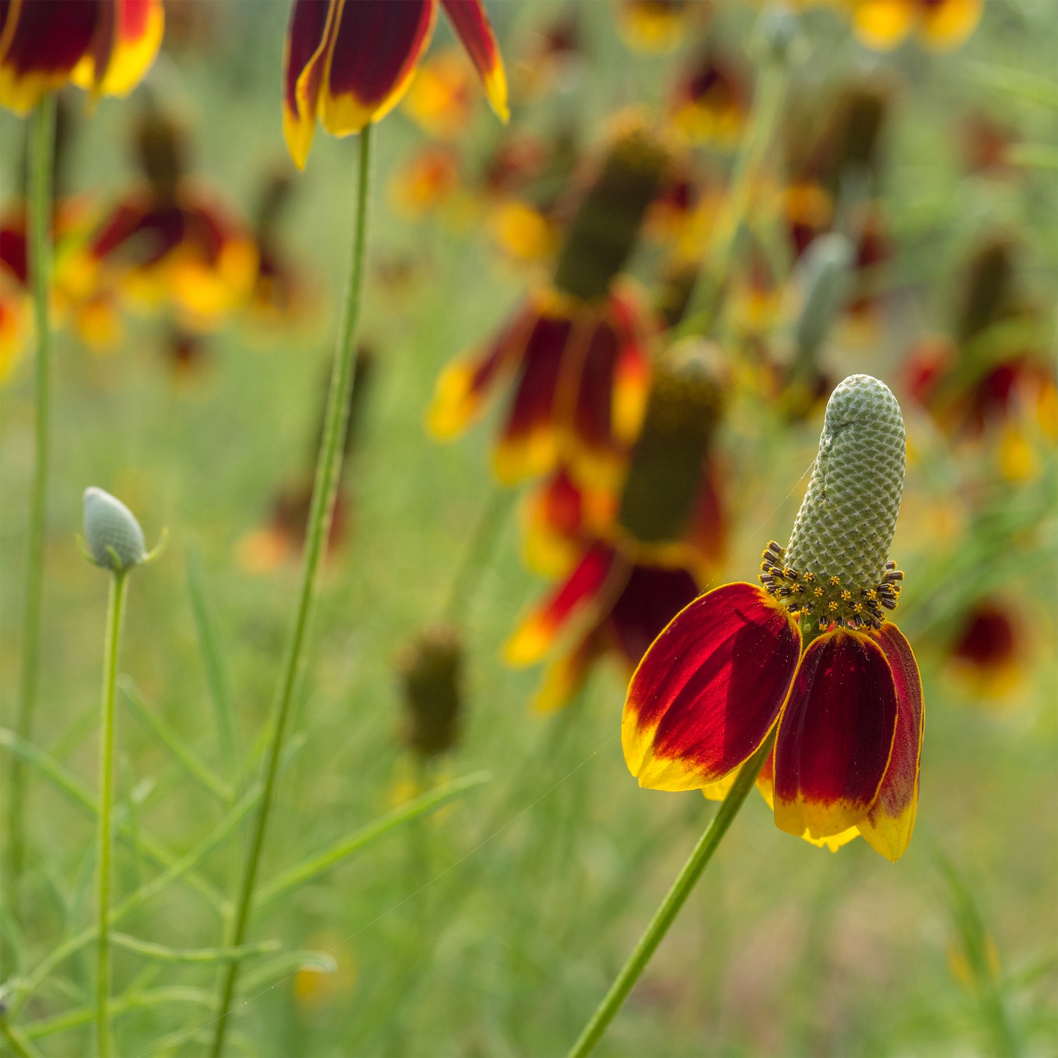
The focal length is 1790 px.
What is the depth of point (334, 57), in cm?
22.9
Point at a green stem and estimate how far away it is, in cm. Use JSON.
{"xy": [307, 569], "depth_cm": 23.1}
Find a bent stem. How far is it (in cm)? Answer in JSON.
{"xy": [39, 473], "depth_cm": 27.8}
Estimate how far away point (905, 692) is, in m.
0.19
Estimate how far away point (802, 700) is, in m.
0.19
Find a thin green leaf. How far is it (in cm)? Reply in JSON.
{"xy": [138, 895], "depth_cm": 24.2}
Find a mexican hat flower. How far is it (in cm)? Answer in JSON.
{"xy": [811, 684], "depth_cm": 19.1}
